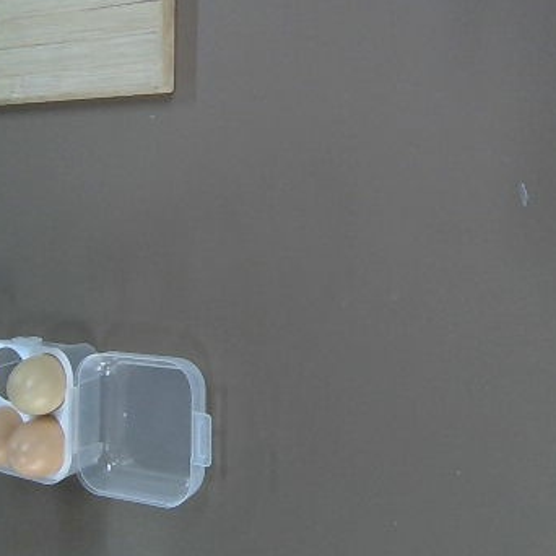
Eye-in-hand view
### With the gripper opened to 5.3 centimeters, will the egg located at (36, 389) fit between the fingers? Answer yes or no.
Yes.

### Find the distance between the egg located at (36, 389) and the camera.
Approx. 53.6 centimeters.

